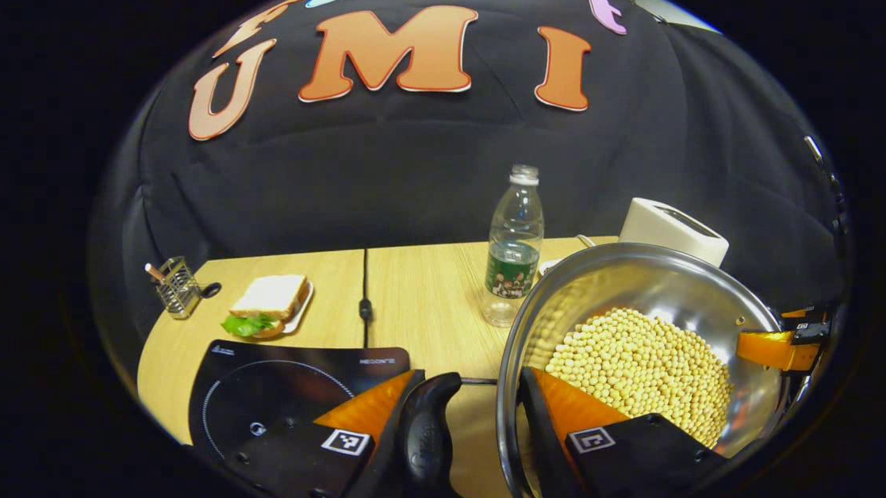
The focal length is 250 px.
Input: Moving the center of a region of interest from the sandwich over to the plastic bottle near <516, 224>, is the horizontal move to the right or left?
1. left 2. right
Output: 2.
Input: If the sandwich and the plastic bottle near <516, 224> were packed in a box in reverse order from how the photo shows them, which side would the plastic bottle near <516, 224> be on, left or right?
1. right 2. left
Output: 2.
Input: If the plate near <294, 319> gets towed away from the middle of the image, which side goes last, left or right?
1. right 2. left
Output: 1.
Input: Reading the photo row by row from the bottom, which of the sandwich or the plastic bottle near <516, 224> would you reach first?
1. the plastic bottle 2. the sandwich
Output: 2.
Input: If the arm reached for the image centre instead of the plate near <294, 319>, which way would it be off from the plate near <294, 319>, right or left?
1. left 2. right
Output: 2.
